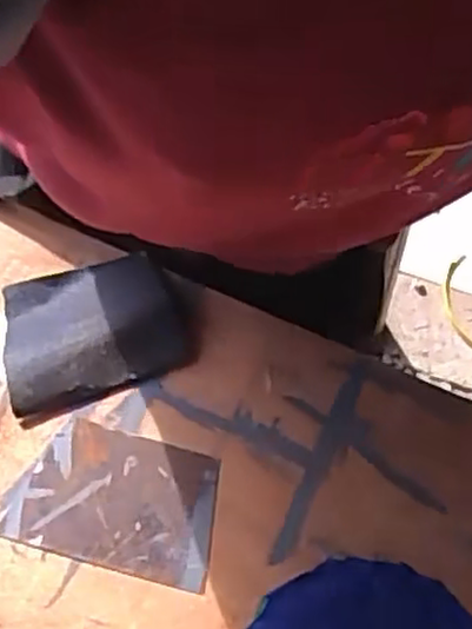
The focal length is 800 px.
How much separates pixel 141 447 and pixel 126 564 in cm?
8.7

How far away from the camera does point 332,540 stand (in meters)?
0.569

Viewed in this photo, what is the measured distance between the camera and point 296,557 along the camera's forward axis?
0.560 meters

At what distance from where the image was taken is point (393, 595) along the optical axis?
54.6cm

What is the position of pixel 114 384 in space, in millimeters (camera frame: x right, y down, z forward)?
(-92, 54, 614)

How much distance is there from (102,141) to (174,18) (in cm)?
8.7

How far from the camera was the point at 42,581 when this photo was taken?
1.786 ft

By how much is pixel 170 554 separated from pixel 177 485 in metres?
0.050

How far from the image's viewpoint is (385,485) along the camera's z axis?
1.946ft

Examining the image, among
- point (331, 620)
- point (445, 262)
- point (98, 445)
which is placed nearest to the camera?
point (331, 620)

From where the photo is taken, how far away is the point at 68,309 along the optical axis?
0.638 m

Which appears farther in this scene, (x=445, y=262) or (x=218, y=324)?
(x=445, y=262)

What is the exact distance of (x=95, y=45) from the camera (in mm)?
230

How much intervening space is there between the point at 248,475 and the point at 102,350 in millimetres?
146

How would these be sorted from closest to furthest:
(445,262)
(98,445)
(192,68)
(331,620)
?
1. (192,68)
2. (331,620)
3. (98,445)
4. (445,262)

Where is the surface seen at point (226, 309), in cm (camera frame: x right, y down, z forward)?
(-0.7, -0.4, 65.5)

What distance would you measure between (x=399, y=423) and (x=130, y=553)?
22.9cm

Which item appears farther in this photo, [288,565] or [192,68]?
[288,565]

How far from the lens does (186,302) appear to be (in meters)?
0.650

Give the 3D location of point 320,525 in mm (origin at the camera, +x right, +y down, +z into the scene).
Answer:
(62, 155, 574)

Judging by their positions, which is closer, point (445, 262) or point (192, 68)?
point (192, 68)

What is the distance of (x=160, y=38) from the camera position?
0.736ft

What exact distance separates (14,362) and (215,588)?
0.223 m
